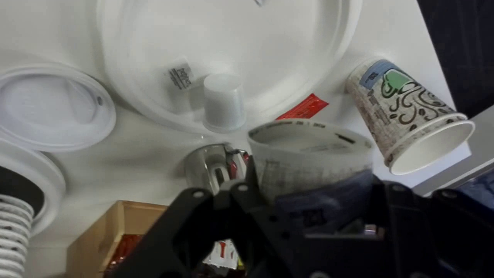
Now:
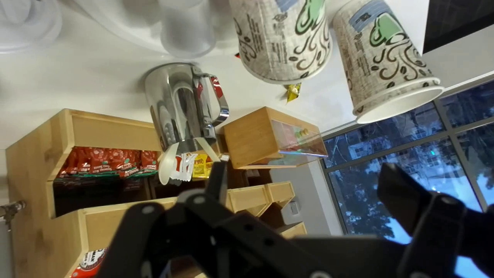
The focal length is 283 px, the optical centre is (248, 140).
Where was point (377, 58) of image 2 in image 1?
[393, 107]
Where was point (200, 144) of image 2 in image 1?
hidden
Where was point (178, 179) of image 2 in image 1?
[222, 266]
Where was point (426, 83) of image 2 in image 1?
[449, 120]
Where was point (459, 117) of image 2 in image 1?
out of view
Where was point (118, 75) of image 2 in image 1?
[161, 162]
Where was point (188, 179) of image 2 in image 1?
[233, 267]
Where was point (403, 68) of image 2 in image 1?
[421, 110]
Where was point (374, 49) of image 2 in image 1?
[388, 100]
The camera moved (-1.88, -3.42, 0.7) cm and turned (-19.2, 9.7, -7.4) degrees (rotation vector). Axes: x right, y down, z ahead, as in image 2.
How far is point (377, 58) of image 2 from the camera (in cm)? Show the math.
Match in image 1: (393, 107)
Lens distortion: small
Corrected for the turn = (393, 107) rotated by (19.2, -9.7, 7.4) degrees = (355, 27)
Disparity in y = 27 - 58 = -31 px
Pixels from centre = 27 - 140 = -113 px
Depth = (focal length × move down - pixels from centre × move ahead) / disparity = (283 × (-3.42) - (-113) × 0.7) / (-31) = (-967.86 - (-79.1)) / (-31) = -888.76 / (-31) = 28.7 cm
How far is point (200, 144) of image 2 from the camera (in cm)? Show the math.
Match in image 1: hidden, so can't triangulate
Depth by eye ≈ 34.0 cm
